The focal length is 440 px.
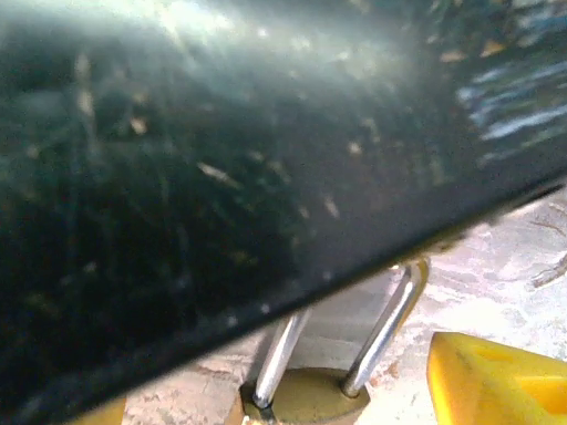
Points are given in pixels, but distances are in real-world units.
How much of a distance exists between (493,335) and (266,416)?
0.093 m

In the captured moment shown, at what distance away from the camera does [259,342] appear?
117mm

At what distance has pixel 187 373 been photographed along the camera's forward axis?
0.109 metres

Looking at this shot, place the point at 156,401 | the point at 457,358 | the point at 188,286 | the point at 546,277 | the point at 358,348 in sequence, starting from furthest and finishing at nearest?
the point at 546,277 → the point at 358,348 → the point at 156,401 → the point at 457,358 → the point at 188,286

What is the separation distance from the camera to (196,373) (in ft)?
0.361

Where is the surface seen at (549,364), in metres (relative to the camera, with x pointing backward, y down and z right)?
(-0.076, 0.026, 0.045)

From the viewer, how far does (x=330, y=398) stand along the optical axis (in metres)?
0.098

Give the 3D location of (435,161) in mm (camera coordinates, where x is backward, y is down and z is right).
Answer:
(-37, -4, 13)

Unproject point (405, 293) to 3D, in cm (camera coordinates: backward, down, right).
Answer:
(-8.0, 1.5, 2.2)

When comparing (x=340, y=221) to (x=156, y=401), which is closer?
(x=340, y=221)

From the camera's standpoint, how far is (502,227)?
154 millimetres

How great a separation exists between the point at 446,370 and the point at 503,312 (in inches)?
3.03

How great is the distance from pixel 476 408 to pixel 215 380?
0.205 ft

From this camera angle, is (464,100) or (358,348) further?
(358,348)

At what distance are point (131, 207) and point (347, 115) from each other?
0.018 metres

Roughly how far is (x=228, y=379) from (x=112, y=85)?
0.100 metres

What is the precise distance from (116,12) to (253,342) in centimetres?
10.1

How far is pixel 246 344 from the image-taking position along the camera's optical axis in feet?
0.380

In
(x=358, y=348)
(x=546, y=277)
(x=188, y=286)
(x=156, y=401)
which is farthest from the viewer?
(x=546, y=277)

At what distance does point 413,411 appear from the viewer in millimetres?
133

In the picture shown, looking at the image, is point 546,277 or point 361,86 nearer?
point 361,86

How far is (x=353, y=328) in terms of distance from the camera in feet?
0.421

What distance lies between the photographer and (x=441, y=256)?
0.143m
